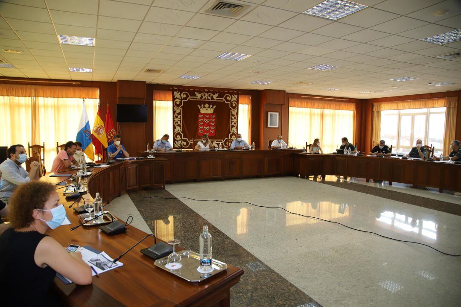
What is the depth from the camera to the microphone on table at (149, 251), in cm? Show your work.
Edges: (119, 255), (172, 251)
Real size parallel to the image plane ≈ 33.6 cm
Size in the image = √((172 - 119)² + (255 - 251)²) = 53 px
Focal length ≈ 280 px
Distance from the camera = focal length × real size / size in the image = 280 × 33.6 / 53 = 177.5 cm
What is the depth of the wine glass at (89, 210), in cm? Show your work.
Edges: (86, 202), (92, 219)
Real size parallel to the image plane ≈ 15.7 cm
Size in the image = √((92 - 86)² + (219 - 202)²) = 18 px
Distance from the camera = focal length × real size / size in the image = 280 × 15.7 / 18 = 244.2 cm
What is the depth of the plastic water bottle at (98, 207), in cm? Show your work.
Edges: (97, 192), (98, 222)
Real size parallel to the image plane ≈ 26.6 cm
Size in the image = √((98 - 97)² + (222 - 192)²) = 30 px
Distance from the camera = focal length × real size / size in the image = 280 × 26.6 / 30 = 248.3 cm
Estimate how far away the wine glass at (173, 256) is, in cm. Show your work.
Edges: (171, 239), (174, 270)
Real size parallel to the image plane ≈ 18.1 cm
Size in the image = √((174 - 171)² + (270 - 239)²) = 31 px
Distance from the camera = focal length × real size / size in the image = 280 × 18.1 / 31 = 163.5 cm
